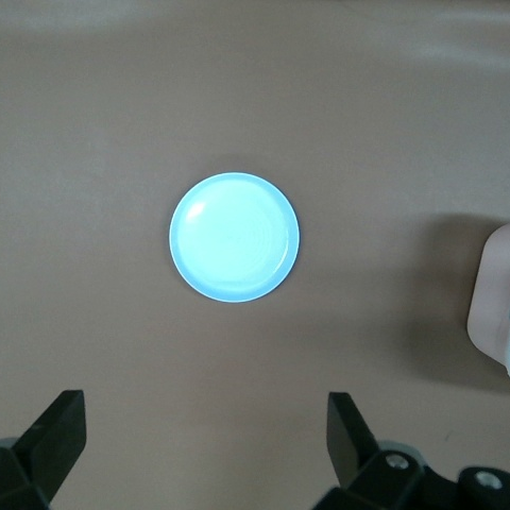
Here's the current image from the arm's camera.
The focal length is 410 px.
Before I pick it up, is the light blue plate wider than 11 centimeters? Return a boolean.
True
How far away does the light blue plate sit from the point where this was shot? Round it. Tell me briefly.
The light blue plate is at a depth of 60 centimeters.
